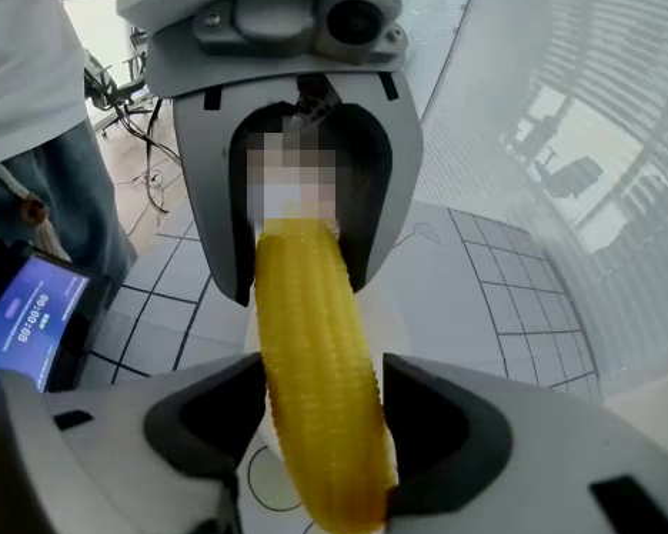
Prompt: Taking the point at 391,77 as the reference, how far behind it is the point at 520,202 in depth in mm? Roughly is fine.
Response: 321 mm.

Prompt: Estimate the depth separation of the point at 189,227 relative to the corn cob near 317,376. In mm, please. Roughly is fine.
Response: 123 mm.

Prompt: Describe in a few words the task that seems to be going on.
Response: Gripping a corn cob

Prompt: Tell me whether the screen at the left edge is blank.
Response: No, the screen is lit and shows a row of digits.

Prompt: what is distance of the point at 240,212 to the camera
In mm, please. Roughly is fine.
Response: 78 mm.

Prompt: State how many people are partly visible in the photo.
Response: One person is partly visible.

